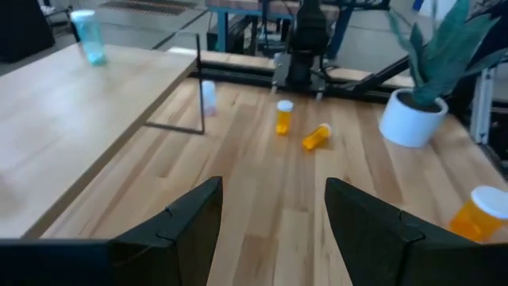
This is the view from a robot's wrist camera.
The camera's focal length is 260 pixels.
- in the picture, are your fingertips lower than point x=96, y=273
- No
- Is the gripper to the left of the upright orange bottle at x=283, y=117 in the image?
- Yes
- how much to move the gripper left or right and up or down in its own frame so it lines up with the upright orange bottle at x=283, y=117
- 40 millimeters to the right and 59 millimeters down
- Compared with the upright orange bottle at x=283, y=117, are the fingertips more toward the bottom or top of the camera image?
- Bottom
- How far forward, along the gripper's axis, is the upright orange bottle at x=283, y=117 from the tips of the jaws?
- 366 millimeters
